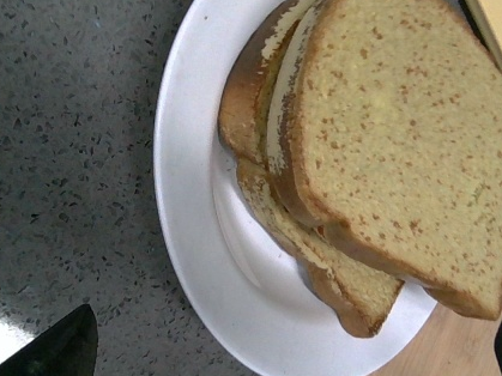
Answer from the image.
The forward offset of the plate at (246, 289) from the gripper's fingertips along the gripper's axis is 6.0 cm.
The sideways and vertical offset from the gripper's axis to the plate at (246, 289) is 1.2 cm to the left and 3.4 cm down.
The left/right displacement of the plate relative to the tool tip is 1.2 cm to the left.
